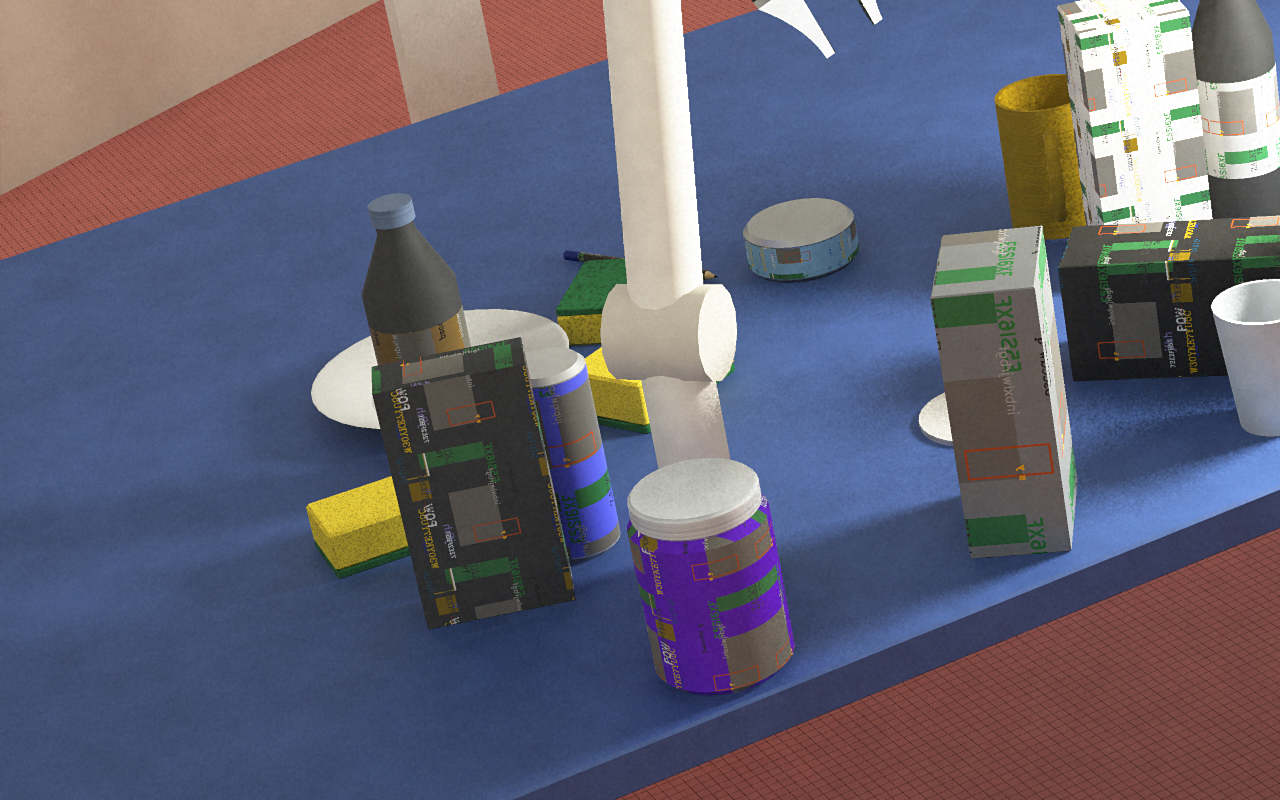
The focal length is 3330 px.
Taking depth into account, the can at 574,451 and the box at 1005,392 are 0.29 m apart.
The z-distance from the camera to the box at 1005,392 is 2.02 m.
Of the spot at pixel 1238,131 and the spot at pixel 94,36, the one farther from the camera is the spot at pixel 94,36.
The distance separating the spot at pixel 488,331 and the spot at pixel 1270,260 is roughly 0.61 m.
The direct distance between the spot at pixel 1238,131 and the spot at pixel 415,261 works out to 0.62 m.
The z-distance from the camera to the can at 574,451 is 2.13 m.
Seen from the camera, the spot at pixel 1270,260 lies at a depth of 2.19 m.
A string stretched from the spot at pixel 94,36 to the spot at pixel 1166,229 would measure 3.35 m.
